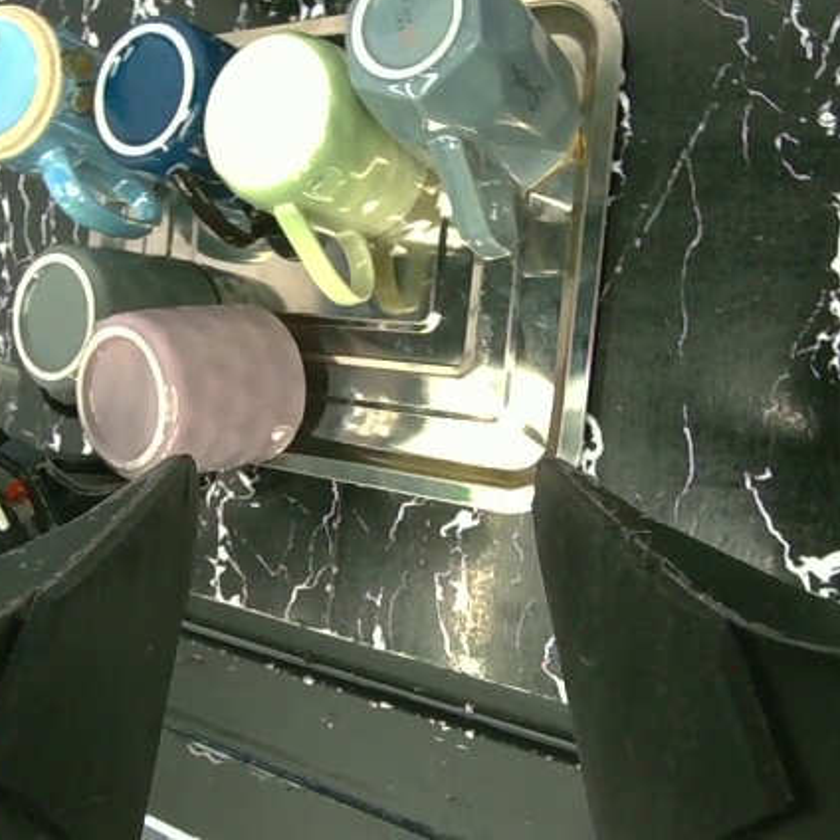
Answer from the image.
Operator: Could you tell me how far to the left or right the metal tray at x=496, y=395 is from the fingers (cm)? Round it.
Robot: right: 6 cm
Operator: Distance from the jaw tips to the metal tray at x=496, y=395 along the approach axis (cm)? Round it.
Robot: 16 cm
